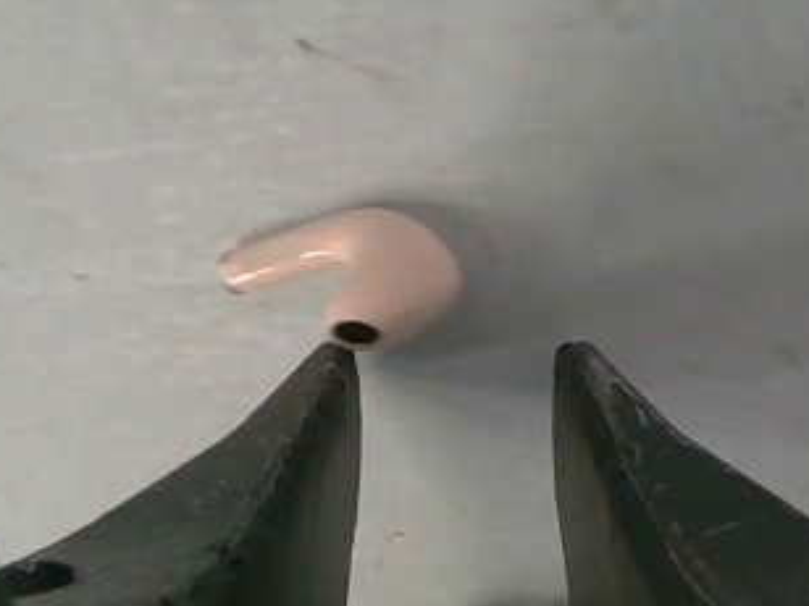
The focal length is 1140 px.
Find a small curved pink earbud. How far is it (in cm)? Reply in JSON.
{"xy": [395, 295], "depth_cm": 14.8}
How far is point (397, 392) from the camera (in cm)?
15.7
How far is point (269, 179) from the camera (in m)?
0.15
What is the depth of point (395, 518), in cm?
16.5
